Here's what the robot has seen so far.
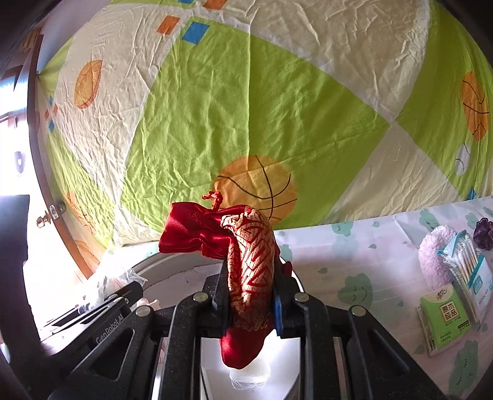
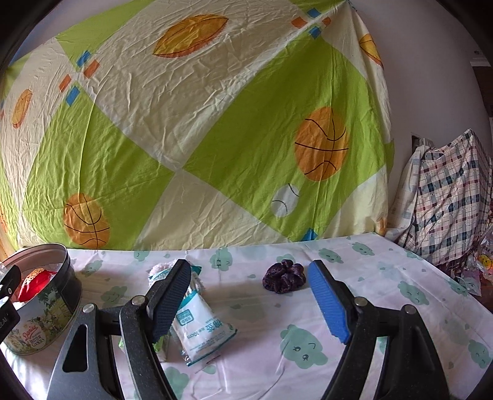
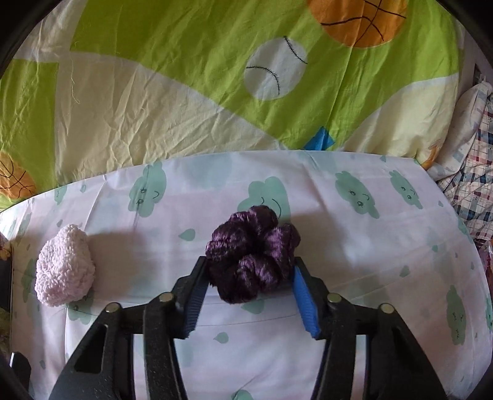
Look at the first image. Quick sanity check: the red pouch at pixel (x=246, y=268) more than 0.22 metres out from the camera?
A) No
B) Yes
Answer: A)
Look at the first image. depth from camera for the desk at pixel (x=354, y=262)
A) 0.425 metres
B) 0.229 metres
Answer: B)
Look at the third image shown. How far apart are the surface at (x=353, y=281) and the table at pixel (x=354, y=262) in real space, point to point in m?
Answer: 0.016 metres
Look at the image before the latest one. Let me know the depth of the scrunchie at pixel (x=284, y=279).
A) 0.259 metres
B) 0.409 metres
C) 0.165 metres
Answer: A)
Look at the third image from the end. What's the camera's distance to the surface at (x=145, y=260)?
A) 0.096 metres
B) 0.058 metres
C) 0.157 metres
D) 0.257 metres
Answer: D)
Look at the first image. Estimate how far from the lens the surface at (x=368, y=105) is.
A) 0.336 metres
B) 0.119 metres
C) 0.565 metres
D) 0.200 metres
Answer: D)
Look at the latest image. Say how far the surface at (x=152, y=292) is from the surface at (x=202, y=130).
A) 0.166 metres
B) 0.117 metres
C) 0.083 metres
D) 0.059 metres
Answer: A)
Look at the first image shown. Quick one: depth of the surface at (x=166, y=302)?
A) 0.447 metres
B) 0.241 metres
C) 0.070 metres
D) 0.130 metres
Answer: B)
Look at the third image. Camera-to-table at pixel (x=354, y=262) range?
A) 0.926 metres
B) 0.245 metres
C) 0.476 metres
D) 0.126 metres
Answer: D)
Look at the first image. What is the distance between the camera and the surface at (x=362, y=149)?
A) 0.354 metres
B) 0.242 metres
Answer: B)
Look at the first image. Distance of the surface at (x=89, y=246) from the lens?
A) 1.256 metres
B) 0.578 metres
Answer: B)
